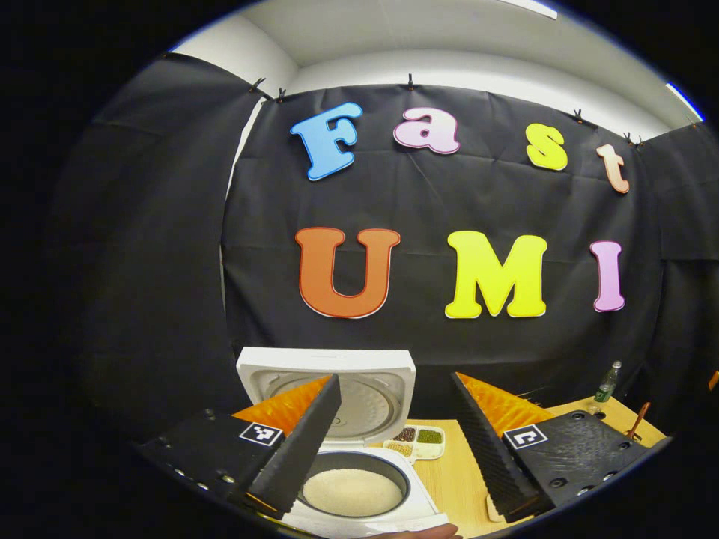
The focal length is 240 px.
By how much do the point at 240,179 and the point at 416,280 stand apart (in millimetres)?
747

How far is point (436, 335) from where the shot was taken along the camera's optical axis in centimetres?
65.7

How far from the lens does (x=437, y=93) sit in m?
0.667

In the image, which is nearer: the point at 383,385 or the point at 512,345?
the point at 383,385

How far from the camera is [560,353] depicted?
55.1cm

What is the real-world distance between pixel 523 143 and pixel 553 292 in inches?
24.97

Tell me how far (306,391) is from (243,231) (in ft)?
2.418

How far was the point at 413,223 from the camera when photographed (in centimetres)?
68.8

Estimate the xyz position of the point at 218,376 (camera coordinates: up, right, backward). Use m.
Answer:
(-0.383, -0.485, -0.608)

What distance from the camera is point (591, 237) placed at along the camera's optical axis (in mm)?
545

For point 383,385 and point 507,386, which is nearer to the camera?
point 383,385

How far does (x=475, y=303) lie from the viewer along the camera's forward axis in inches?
25.38

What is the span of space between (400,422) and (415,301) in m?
0.434

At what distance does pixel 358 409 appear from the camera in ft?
0.912

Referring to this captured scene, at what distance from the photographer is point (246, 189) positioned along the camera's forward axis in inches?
29.29

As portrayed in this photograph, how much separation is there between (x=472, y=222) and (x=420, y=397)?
2.146 feet

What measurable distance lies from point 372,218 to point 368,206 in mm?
46

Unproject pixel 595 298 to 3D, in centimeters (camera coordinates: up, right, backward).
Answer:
(-11.7, 81.9, -52.5)

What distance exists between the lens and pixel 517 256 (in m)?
0.626

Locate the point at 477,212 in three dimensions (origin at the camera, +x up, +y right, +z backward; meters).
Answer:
(0.206, 0.358, -0.656)

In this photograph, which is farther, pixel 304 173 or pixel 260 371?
pixel 304 173
